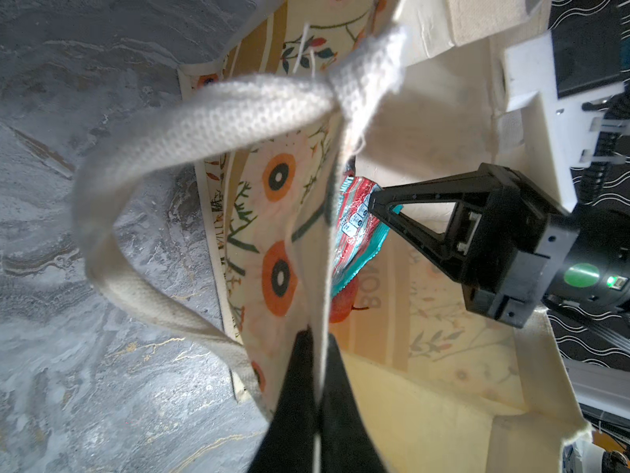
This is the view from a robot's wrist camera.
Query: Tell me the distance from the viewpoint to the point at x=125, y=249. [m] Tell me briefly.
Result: Seen from the camera, the point at x=125, y=249 lies at a depth of 0.264 m.
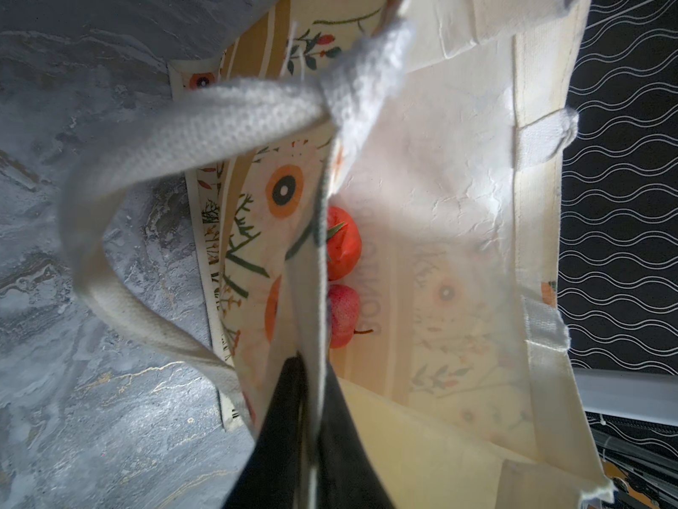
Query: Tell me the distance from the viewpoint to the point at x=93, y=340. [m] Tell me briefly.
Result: Seen from the camera, the point at x=93, y=340 lies at a depth of 0.232 m.
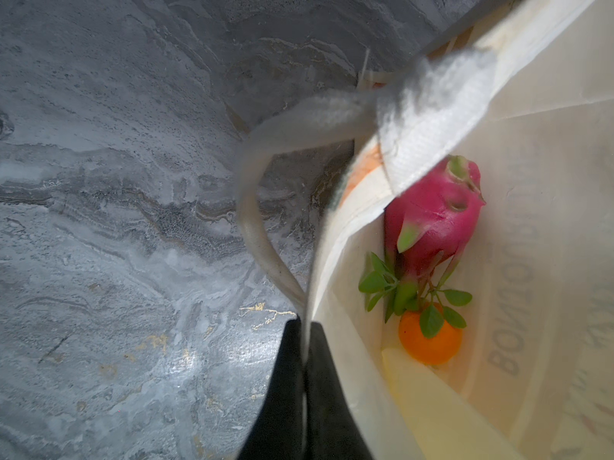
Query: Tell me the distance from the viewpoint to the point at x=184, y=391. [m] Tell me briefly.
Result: Seen from the camera, the point at x=184, y=391 lies at a depth of 0.255 m.
